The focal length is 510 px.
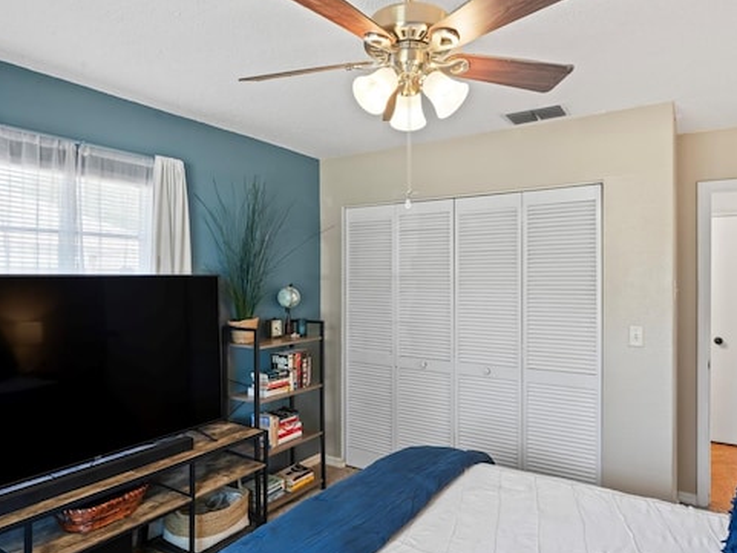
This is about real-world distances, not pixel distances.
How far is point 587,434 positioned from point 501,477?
104 centimetres

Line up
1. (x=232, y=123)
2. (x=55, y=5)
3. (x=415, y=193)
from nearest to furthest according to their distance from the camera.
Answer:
1. (x=55, y=5)
2. (x=232, y=123)
3. (x=415, y=193)

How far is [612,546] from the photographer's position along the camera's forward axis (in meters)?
1.73

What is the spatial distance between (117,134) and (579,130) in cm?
263

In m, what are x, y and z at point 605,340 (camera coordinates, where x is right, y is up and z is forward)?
(1.37, -0.37, 3.01)

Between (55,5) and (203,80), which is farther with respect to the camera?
(203,80)

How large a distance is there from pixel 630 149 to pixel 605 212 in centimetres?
37

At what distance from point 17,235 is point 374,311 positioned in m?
2.35

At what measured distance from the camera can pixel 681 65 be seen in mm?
2279

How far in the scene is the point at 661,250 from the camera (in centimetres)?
284

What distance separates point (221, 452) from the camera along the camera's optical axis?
2.86 meters

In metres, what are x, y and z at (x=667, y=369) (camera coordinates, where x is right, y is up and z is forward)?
(1.63, -0.51, 2.85)

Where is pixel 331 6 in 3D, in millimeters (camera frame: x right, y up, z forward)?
(-96, 692, 1283)

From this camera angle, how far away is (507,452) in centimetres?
333

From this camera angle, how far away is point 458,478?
2.30m

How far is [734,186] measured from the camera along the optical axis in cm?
322

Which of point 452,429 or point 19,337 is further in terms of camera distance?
point 452,429

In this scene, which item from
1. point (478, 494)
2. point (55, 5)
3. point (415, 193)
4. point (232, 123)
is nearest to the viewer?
point (55, 5)

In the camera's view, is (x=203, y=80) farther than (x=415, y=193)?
No

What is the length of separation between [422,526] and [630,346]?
5.72 ft

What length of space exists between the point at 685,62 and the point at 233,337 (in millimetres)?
2707

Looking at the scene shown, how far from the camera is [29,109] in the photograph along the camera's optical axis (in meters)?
2.23

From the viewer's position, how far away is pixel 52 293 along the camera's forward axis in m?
2.07
